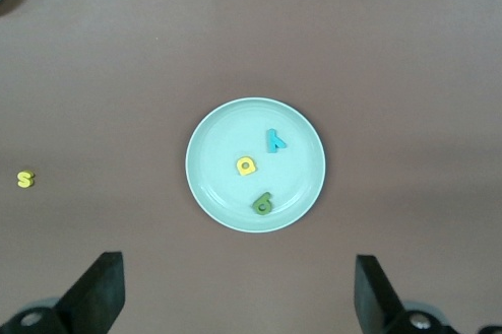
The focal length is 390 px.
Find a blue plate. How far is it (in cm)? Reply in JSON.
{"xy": [264, 131], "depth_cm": 56.8}
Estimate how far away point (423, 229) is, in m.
0.59
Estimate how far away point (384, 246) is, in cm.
59.5
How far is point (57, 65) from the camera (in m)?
0.57
